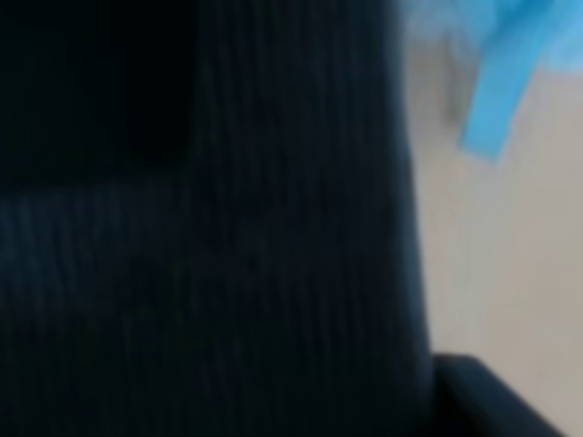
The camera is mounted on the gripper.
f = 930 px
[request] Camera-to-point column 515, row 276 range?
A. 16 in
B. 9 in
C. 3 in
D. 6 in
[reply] A.
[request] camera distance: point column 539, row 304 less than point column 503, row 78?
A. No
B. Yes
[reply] A.
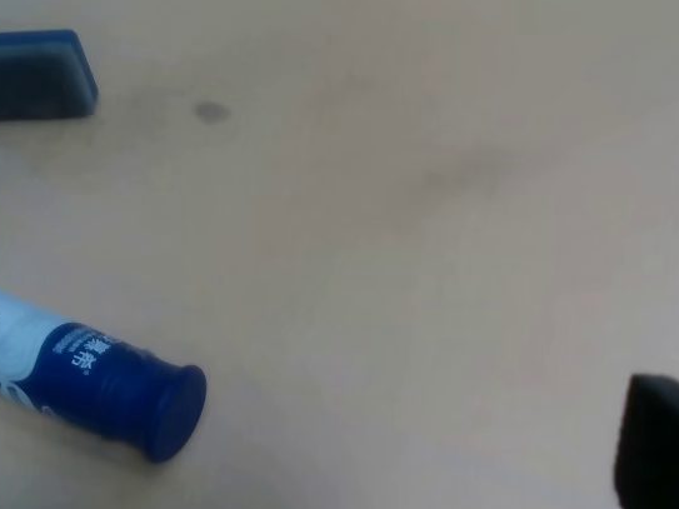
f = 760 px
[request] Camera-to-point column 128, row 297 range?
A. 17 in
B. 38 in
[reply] A.
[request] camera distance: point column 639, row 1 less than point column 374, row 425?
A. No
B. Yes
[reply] A.
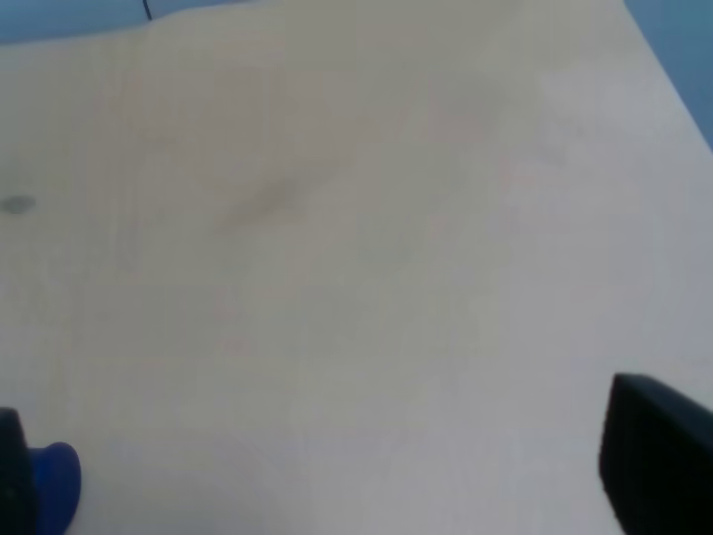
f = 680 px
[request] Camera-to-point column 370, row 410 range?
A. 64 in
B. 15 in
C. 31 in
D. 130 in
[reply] B.
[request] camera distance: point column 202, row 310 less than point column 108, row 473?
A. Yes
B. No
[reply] B.
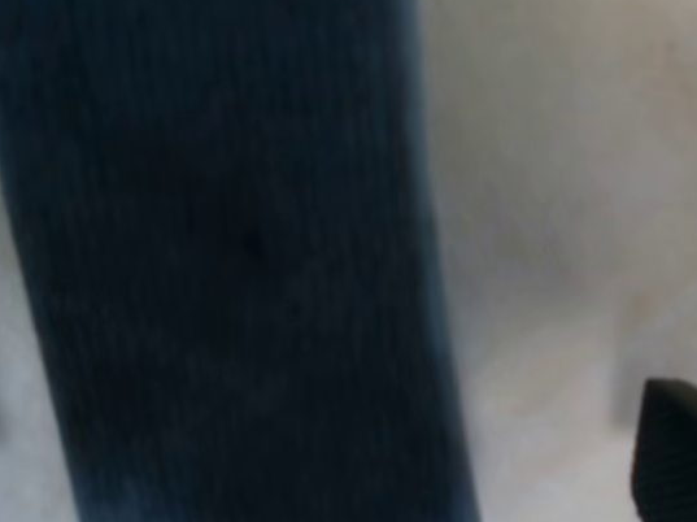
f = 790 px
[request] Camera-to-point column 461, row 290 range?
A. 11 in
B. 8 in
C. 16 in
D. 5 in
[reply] D.
